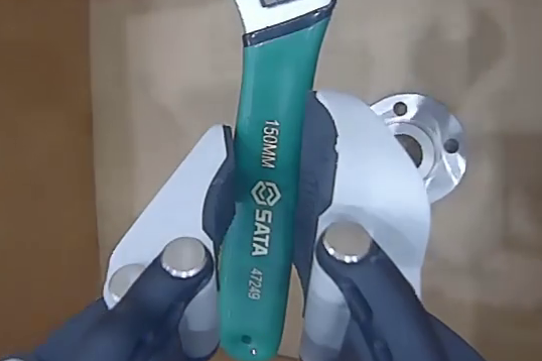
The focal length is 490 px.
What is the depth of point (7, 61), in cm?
25.1
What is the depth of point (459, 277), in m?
0.240
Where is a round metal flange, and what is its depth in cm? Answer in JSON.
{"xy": [425, 128], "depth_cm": 23.7}
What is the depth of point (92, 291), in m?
0.306
